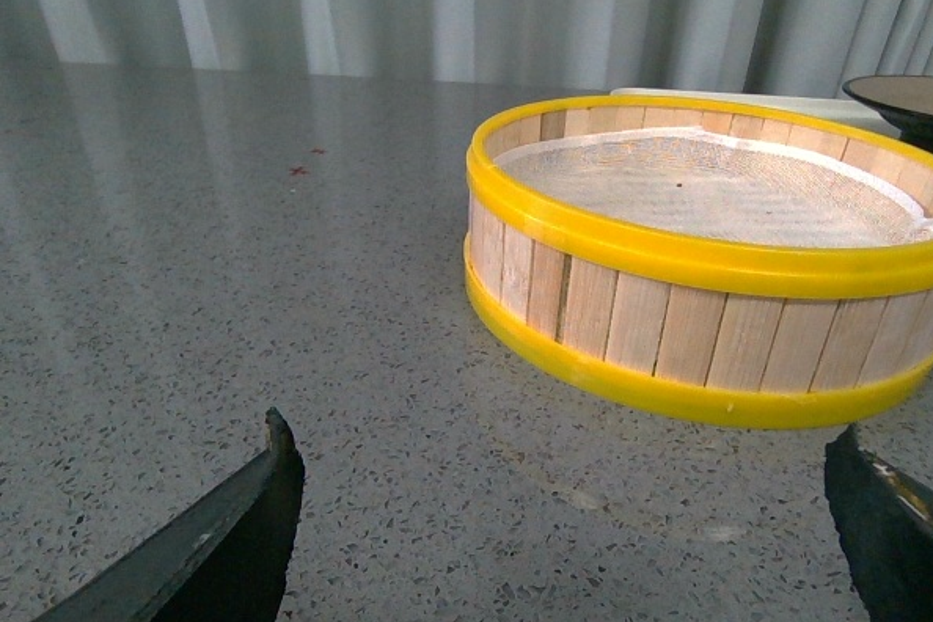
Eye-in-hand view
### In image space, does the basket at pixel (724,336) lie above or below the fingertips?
Above.

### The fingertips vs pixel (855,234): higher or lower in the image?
Lower.

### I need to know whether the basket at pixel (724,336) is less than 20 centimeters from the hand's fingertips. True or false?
True.

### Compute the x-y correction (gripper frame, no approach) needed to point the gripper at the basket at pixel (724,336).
Right by 6.3 centimeters, down by 3.3 centimeters.

